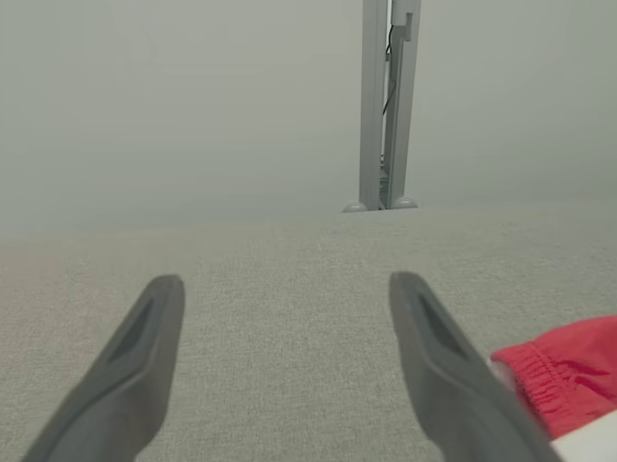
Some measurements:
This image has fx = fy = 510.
Which lies at a shorter distance from the camera: the spot at (459,290) or the spot at (310,396)?
spot at (310,396)
What's the camera's distance to the spot at (242,456) (cm)? Just the number.
24.2
nearer the camera? the spot at (187,150) or the spot at (365,250)
spot at (365,250)
Give me the direct distance from the spot at (242,456) to the spot at (365,250). Give it in cm. Just the number.
20.7
Camera-to-spot at (616,130) range (cm)? Just the number.
75.7
What's the depth of the spot at (34,229) in this frame (cm)? Just the number.
77.8
distance the spot at (310,396) and the spot at (34,229)
Give it in cm. Just the number.
66.5
